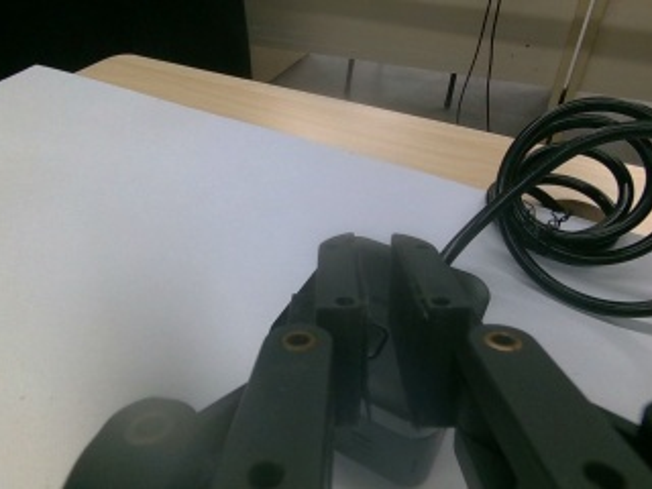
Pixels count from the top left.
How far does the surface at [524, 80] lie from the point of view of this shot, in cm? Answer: 126.9 cm.
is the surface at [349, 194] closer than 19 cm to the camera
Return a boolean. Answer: False
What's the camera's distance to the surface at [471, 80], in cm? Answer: 170.3 cm.
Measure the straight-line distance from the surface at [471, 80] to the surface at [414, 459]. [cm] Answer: 179.5 cm.
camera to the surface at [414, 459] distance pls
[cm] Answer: 14.2 cm.
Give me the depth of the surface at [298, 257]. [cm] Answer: 24.8 cm.
